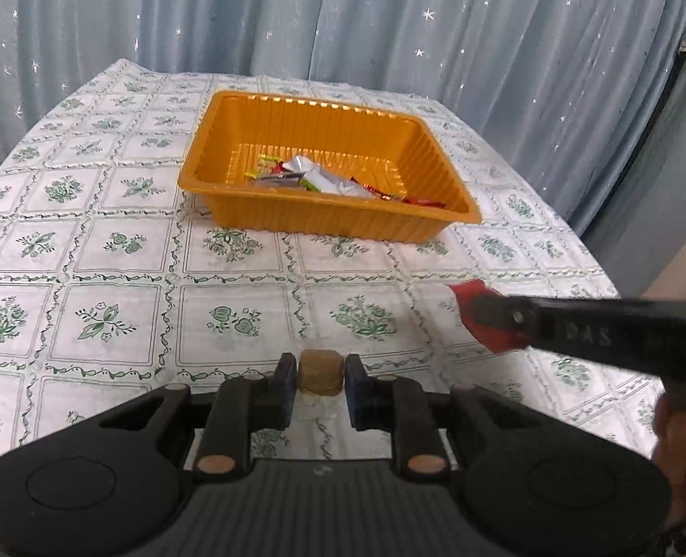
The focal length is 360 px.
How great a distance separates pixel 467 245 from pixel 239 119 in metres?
0.312

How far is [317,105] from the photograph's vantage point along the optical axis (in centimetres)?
40.7

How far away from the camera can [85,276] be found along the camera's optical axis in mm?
241

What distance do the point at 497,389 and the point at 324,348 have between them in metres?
0.145

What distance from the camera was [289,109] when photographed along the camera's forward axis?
15.89 inches

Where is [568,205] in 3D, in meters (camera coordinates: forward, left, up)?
(1.231, -0.918, 0.290)

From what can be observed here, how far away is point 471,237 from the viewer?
0.404m

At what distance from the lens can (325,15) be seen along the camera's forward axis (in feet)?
2.024

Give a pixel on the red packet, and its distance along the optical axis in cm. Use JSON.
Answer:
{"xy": [473, 294], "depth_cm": 20.8}

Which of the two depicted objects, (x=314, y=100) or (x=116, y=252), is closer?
(x=116, y=252)

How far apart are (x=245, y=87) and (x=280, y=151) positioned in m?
0.281

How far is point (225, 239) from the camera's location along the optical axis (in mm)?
310

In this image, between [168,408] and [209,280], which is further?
[209,280]

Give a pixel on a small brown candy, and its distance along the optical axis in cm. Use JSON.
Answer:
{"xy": [321, 378], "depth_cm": 13.7}

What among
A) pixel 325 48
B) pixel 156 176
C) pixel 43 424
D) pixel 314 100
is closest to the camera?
pixel 43 424

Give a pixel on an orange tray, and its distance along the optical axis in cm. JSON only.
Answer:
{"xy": [341, 220], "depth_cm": 32.0}

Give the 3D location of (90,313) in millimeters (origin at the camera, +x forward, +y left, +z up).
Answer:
(221, 189, -27)

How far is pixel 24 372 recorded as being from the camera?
171 millimetres

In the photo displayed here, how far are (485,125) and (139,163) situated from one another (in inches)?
38.16

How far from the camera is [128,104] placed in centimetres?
45.5
